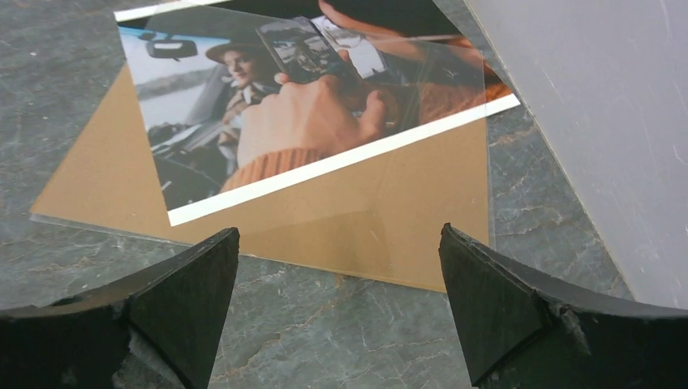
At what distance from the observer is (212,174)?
0.333 m

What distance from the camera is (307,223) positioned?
318mm

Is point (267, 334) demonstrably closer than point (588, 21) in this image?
Yes

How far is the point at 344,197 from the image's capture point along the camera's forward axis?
333 mm

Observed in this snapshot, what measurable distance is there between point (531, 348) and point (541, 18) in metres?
0.469

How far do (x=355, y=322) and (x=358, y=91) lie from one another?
246 mm

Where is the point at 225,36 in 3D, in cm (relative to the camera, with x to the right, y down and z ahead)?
(-13.9, -19.1, 41.7)

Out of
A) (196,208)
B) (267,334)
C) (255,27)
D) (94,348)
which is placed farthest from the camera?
(255,27)

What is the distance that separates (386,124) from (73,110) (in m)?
0.323

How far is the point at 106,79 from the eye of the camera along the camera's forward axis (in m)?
0.376

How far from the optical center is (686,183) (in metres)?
0.299

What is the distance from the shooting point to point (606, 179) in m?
0.365

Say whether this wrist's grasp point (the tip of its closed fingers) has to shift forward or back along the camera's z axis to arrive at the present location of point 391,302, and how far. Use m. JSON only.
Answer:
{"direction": "forward", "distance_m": 0.146}

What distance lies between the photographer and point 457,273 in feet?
0.409

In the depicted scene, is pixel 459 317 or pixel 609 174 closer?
pixel 459 317

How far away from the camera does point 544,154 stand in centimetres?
38.1

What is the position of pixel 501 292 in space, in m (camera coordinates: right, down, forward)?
(0.041, 0.025, 0.091)

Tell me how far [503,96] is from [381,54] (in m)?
0.152

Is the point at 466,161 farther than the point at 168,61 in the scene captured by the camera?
No

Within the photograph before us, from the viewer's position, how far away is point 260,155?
1.136 ft

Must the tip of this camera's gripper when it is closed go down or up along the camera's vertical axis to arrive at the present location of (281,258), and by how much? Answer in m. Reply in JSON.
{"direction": "down", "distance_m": 0.038}

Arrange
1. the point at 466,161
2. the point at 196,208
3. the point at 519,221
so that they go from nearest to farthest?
the point at 196,208 < the point at 519,221 < the point at 466,161

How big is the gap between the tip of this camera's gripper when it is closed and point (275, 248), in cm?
16.9

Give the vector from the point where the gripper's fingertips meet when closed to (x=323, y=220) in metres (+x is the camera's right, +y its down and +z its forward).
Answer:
(-0.016, 0.005, 0.172)

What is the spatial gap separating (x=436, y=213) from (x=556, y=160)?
16.2 centimetres

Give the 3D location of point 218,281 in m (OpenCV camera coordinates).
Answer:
(-0.044, 0.030, 0.124)

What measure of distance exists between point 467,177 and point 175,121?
0.303 meters
